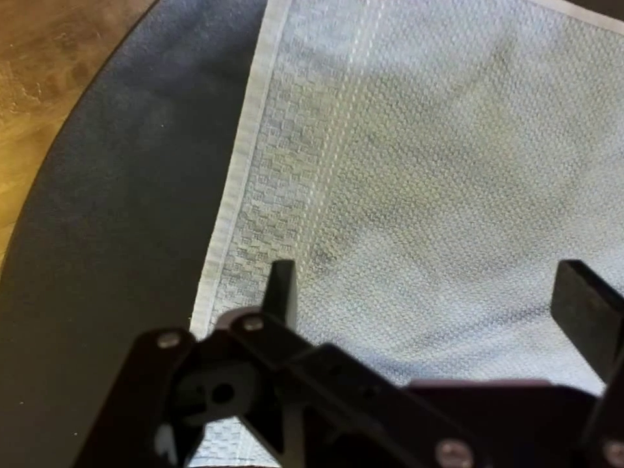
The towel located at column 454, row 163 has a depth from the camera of 31.9 cm.
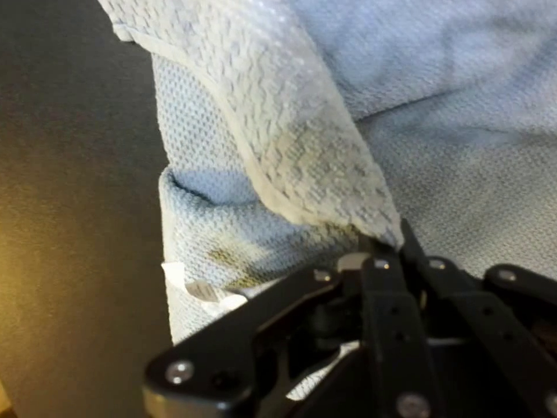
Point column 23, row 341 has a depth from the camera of 38.2 cm.
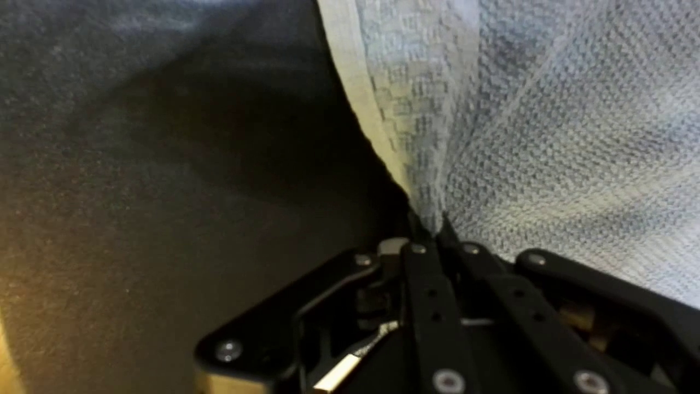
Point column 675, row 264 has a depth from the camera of 22.1 cm.
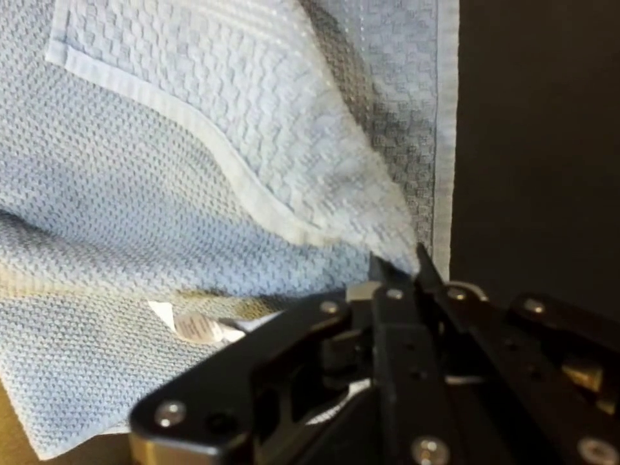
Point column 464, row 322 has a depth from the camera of 11.3 cm.
